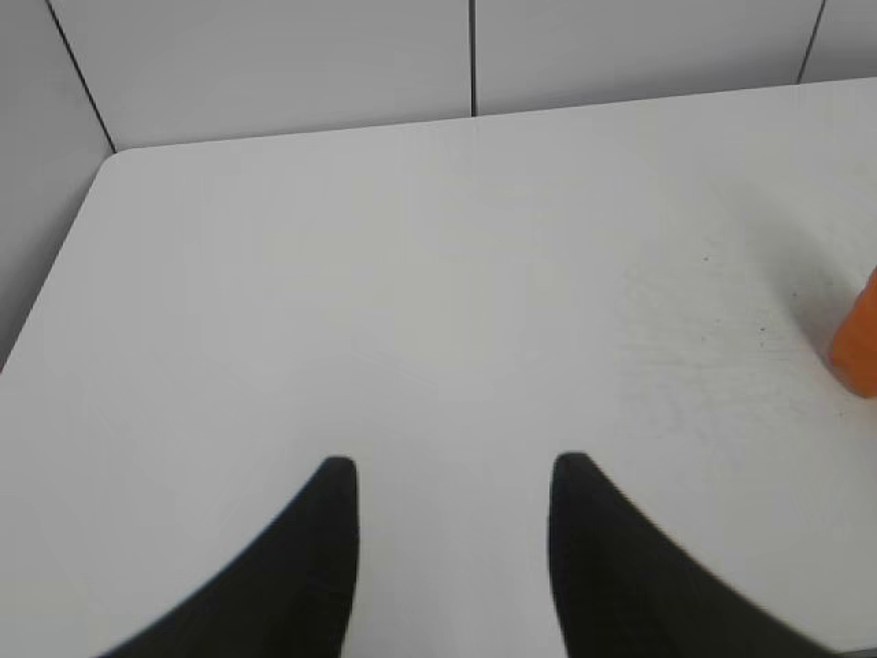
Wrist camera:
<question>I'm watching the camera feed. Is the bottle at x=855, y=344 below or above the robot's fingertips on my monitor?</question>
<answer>above</answer>
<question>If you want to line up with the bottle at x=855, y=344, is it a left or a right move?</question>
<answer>right</answer>
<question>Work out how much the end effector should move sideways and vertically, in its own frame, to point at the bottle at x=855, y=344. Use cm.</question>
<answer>26.2 right, 10.3 down</answer>
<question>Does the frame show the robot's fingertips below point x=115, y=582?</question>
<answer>no</answer>
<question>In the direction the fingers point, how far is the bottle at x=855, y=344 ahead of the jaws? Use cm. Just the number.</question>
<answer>30.0</answer>
